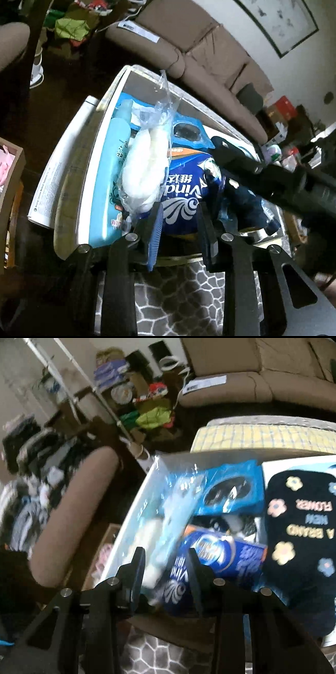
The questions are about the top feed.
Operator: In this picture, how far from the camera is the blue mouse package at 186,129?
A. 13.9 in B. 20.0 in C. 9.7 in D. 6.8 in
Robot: C
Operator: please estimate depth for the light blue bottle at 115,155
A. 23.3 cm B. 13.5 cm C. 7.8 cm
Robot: B
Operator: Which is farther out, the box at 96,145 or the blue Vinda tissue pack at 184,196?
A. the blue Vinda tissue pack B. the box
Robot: A
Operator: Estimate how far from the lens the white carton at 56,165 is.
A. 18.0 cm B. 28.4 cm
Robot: B
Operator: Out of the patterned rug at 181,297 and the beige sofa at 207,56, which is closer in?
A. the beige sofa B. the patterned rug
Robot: B
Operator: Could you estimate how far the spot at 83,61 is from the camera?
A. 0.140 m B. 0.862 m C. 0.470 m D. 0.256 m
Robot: B
